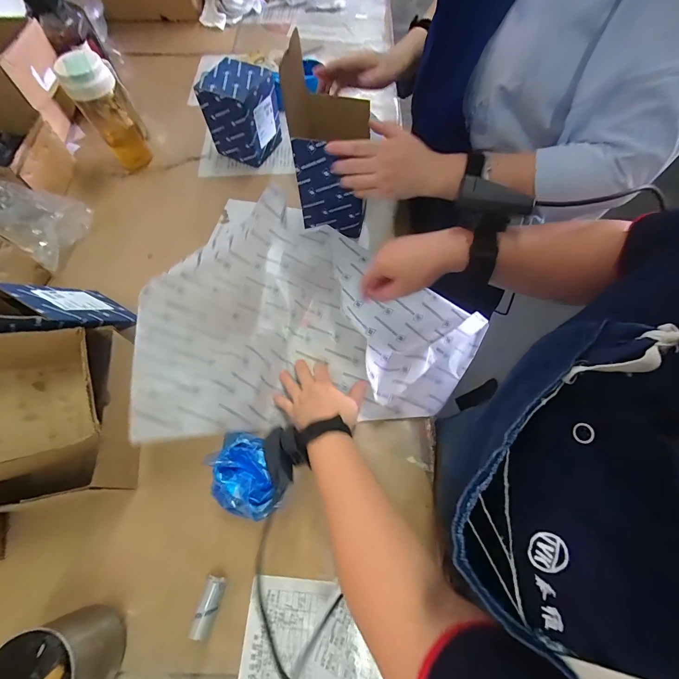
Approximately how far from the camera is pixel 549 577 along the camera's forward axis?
161 mm

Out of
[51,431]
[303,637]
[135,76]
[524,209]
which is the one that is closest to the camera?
[524,209]

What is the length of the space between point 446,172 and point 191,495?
53.7 cm

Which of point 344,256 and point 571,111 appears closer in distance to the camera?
point 571,111

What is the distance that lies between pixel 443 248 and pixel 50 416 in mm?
525

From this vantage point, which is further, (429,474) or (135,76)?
(135,76)

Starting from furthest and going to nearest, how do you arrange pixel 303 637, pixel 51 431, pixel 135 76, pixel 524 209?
pixel 135 76, pixel 51 431, pixel 303 637, pixel 524 209

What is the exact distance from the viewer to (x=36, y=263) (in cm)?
56.2

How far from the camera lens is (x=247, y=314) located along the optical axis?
512 mm

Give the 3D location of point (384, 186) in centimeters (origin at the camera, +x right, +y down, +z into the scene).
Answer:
(6.0, -20.4, 45.0)

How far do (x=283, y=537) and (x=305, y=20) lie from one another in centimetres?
123.5

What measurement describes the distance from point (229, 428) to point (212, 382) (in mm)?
62

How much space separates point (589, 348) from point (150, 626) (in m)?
0.522

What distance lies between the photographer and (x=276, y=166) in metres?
0.717

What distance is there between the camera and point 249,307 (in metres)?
0.517

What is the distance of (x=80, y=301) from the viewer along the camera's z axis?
0.471 meters

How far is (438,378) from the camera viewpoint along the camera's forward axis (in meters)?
0.502

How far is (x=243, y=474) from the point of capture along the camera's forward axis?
40.2 centimetres

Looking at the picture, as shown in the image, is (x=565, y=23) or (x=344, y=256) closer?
(x=565, y=23)

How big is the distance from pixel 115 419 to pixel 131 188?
55.1 centimetres

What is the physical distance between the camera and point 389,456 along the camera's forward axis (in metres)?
0.465

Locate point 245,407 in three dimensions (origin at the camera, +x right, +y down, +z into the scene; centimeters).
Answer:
(-12.6, 9.1, 45.0)

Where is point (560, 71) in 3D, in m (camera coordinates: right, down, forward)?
(0.254, -0.309, 0.388)
